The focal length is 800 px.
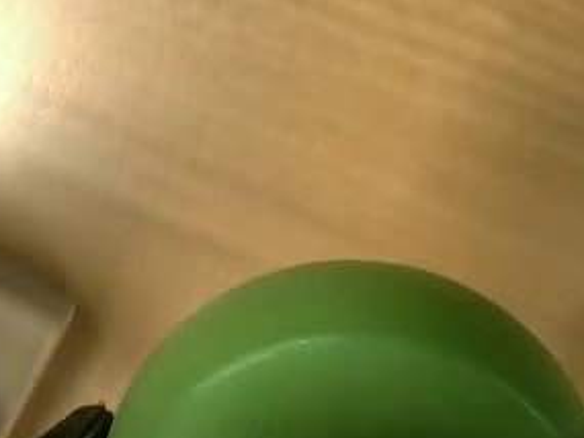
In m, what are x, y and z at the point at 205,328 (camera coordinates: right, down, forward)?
(-0.009, 0.011, 0.085)

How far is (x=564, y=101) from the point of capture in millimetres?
181

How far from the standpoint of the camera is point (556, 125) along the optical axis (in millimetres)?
183

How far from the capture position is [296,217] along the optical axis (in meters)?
0.19

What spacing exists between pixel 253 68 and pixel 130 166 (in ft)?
0.12

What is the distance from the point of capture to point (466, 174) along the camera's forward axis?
0.19m

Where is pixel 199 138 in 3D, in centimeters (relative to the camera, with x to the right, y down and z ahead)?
(-2.1, -1.9, 18.8)

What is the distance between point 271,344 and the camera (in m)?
0.08

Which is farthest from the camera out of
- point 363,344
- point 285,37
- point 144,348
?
point 144,348

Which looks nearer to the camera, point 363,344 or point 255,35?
point 363,344

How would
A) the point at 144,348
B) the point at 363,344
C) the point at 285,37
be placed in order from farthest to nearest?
the point at 144,348
the point at 285,37
the point at 363,344

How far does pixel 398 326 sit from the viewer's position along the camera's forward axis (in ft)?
0.25

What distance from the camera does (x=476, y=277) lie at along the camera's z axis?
0.639ft

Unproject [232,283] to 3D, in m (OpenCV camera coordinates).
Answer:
(-0.014, 0.016, 0.198)

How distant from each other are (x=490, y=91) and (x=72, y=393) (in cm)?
12.9

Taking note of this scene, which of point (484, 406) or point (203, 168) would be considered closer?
point (484, 406)

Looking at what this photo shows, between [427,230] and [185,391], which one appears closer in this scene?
[185,391]

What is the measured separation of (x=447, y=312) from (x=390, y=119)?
0.11 metres

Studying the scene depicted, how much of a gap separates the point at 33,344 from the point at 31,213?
0.03m

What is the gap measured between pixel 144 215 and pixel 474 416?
0.13 meters

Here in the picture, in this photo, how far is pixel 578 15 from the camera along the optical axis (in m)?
0.17

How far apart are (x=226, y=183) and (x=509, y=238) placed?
6.9 cm

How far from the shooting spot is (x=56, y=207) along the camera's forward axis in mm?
195
